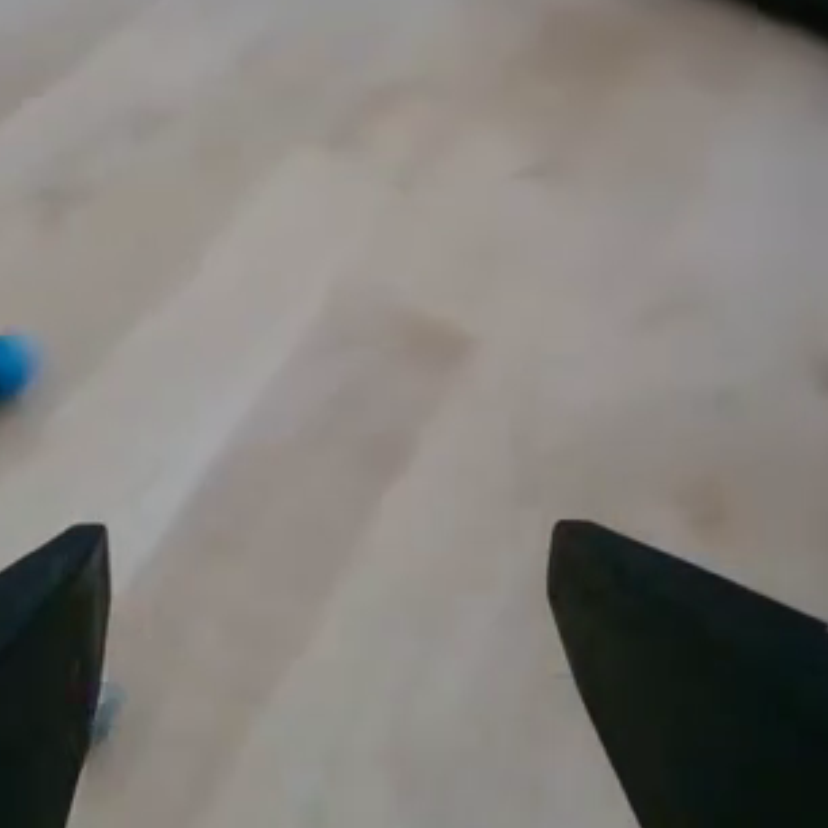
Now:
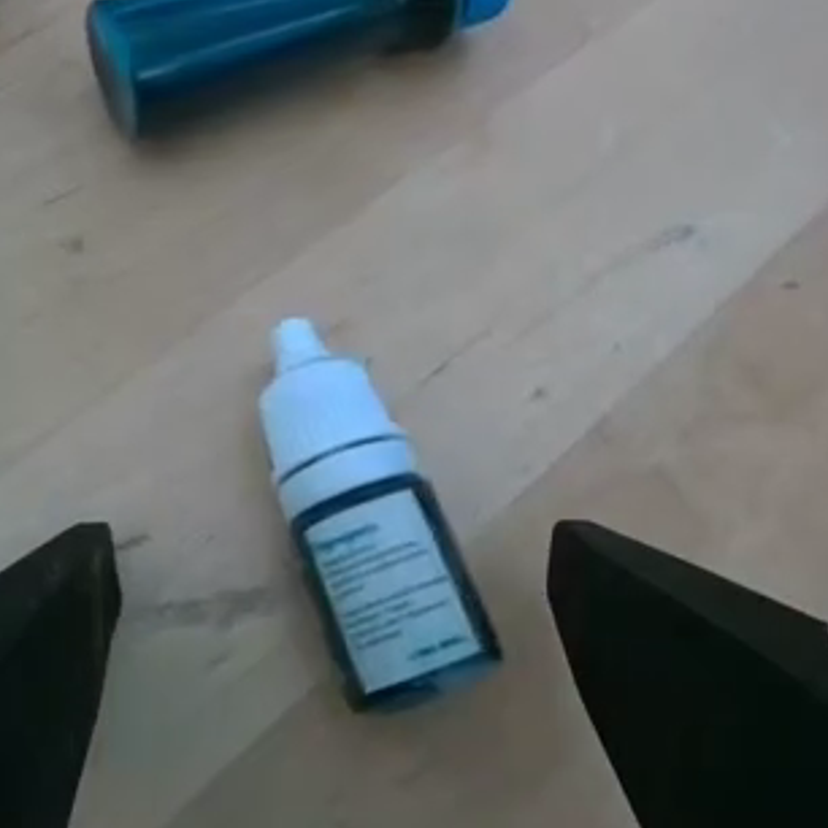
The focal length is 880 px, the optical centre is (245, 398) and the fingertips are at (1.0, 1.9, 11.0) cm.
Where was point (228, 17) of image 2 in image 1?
out of view
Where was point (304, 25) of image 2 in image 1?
out of view
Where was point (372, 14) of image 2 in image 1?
out of view
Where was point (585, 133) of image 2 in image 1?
[92, 428]
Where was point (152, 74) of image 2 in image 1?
out of view
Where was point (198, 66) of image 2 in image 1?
out of view
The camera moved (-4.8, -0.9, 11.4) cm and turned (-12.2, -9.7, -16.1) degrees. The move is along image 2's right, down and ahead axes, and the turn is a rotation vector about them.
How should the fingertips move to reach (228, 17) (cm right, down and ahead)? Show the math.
Match in image 1: out of view, so can't triangulate
Depth by eye: about 12.1 cm
Right of the camera = (x - centre x) * depth / focal length = (228 - 245) * 12.1 / 880 = -0.2 cm
Down from the camera = (y - centre y) * depth / focal length = (17 - 398) * 12.1 / 880 = -5.2 cm
Offset = (right, down, depth) - fingertips = (-0.2, -5.2, 12.1) - (1.0, 1.9, 11.0) = (-1.2, -7.1, 1.1) cm
Between the fingers? no
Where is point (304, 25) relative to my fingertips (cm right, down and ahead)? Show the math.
Match in image 1: out of view, so can't triangulate
Depth by eye: about 12.5 cm
Right of the camera = (x - centre x) * depth / focal length = (304 - 245) * 12.5 / 880 = 0.8 cm
Down from the camera = (y - centre y) * depth / focal length = (25 - 398) * 12.5 / 880 = -5.3 cm
Offset = (right, down, depth) - fingertips = (0.8, -5.3, 12.5) - (1.0, 1.9, 11.0) = (-0.2, -7.2, 1.5) cm
Between the fingers? no
